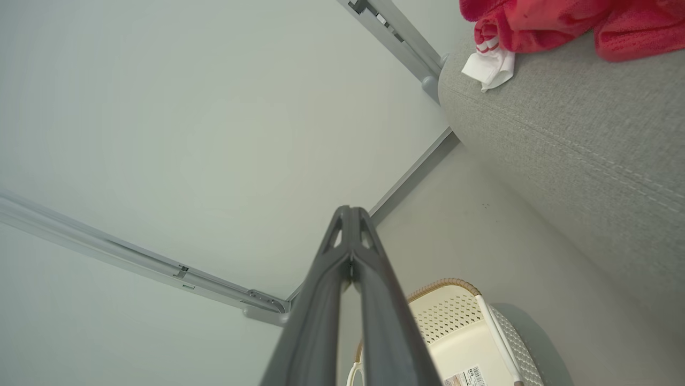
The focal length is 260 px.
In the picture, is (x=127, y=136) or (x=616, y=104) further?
(x=127, y=136)

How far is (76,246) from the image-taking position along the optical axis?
716 millimetres

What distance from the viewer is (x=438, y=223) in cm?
73.0

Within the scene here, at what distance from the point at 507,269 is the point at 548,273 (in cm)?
7.2

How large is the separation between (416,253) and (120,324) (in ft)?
2.66

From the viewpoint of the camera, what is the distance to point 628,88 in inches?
6.65

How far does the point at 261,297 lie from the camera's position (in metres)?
1.03

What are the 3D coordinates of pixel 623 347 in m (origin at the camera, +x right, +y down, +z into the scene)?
(0.385, 0.211, 0.332)

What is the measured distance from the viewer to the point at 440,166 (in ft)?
2.76

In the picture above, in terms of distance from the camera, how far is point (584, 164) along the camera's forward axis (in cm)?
19.6

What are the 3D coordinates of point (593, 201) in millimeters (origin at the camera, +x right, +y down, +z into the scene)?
(196, 6, 197)

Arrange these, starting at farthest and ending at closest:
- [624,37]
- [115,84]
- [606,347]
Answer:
[115,84] > [606,347] > [624,37]

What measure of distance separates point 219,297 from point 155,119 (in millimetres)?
589

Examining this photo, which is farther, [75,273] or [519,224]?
[75,273]

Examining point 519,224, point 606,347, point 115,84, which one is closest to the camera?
point 606,347

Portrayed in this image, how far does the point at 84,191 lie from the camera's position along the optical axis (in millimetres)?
776

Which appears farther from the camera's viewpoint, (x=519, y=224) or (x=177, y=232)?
(x=177, y=232)

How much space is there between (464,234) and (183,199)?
0.83m

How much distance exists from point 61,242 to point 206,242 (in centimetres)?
38.2

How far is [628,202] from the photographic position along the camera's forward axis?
6.63 inches

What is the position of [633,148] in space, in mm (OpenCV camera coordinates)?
(191, -29, 162)

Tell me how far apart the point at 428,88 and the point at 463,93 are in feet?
1.23

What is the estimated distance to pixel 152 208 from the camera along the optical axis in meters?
0.83
